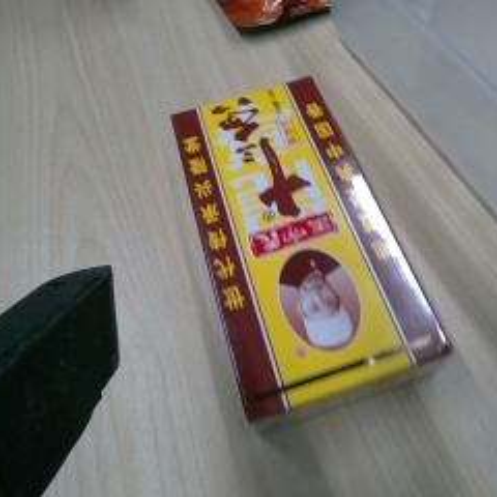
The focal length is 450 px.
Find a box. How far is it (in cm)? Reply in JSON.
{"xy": [330, 324], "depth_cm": 12.6}
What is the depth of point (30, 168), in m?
0.201
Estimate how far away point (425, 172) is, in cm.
18.1
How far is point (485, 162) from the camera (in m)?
0.150
